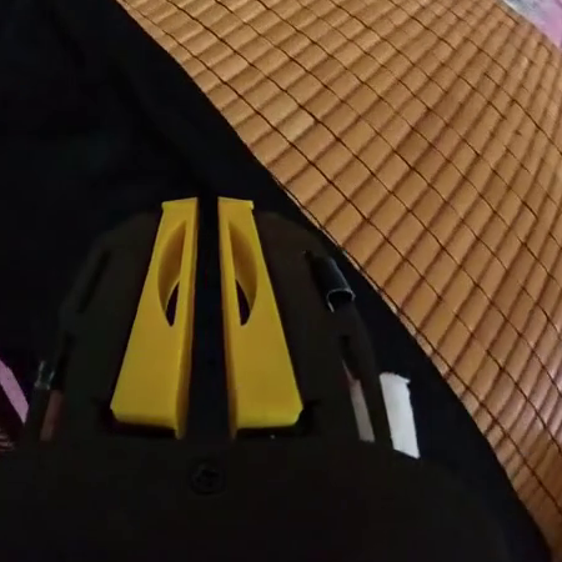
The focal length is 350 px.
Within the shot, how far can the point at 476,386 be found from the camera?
338 mm

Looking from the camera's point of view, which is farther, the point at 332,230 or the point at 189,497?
the point at 332,230

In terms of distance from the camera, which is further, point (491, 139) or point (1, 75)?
point (491, 139)

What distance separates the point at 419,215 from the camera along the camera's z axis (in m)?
0.354

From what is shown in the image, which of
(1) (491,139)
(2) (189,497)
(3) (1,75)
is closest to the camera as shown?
(2) (189,497)

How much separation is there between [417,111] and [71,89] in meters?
0.402

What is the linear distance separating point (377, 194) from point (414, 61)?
0.206m

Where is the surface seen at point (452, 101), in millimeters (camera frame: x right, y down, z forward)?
(230, -211, 386)

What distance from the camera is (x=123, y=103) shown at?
299 millimetres

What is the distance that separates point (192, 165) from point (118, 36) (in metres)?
0.203

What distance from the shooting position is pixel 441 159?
370mm

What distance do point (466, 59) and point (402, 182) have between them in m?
0.249

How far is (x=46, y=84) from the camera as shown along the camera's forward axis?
284 mm

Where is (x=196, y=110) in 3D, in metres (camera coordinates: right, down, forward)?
(-0.083, -0.171, 0.318)

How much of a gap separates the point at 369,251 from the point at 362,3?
0.354 m

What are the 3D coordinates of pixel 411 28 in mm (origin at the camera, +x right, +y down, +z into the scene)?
(202, -335, 394)

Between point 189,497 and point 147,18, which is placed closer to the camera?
point 189,497

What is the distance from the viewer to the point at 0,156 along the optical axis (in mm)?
269

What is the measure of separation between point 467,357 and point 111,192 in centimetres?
38.7

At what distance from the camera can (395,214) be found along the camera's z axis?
0.350 metres

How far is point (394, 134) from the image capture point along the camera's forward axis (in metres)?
0.363

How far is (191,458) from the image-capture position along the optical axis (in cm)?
5.3

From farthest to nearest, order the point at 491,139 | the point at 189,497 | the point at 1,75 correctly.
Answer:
1. the point at 491,139
2. the point at 1,75
3. the point at 189,497
